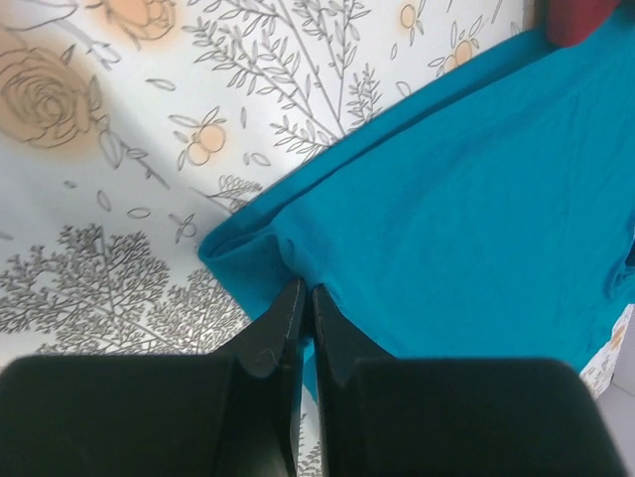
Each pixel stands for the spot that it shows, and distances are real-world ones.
Operator: How much distance lies between point (361, 236) and point (437, 298), point to point?
Robot: About 4.0 inches.
Operator: Please compare point (68, 284) and point (16, 96) and say which is nearer to the camera.
Robot: Point (16, 96).
Operator: Find the depth of point (218, 160).
Robot: About 5.7 inches.
Operator: Which is closer to where the photo was taken from, point (361, 236) or point (437, 298)?
Robot: Point (361, 236).
Operator: Give me the depth of point (102, 376).
Robot: About 1.3 inches.
Operator: How far off is point (256, 164) from point (68, 284)?
Robot: About 3.2 inches.
Operator: Depth reading at point (256, 164)?
Robot: About 6.1 inches.
